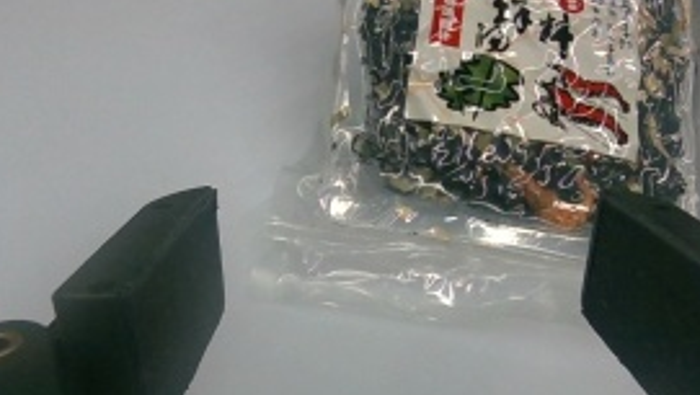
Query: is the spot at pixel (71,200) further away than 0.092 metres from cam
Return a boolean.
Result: True
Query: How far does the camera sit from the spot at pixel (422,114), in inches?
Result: 9.1 inches from the camera.
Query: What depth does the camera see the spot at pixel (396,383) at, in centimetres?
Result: 17.8 centimetres, roughly.
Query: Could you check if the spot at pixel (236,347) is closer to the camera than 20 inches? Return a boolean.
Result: True
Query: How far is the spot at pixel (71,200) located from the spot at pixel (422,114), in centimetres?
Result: Around 14.4 centimetres, point to point.
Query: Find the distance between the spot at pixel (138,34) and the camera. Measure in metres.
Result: Close to 0.330 metres.
